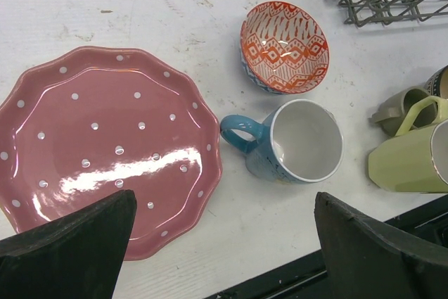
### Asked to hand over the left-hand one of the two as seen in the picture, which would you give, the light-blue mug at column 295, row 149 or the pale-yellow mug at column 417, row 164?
The light-blue mug.

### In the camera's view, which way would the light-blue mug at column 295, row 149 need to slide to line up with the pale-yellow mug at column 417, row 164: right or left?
Right.

